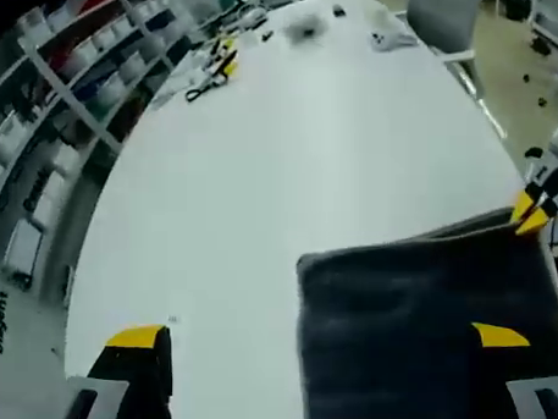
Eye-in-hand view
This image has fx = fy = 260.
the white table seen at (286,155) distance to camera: 47.7 cm
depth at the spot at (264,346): 31.4 cm
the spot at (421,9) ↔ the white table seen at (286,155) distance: 88.7 cm
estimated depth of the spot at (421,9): 67.3 cm
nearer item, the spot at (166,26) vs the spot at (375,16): the spot at (375,16)
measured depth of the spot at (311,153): 45.3 cm
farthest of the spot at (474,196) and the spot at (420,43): the spot at (420,43)
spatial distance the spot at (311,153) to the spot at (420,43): 47.5 cm
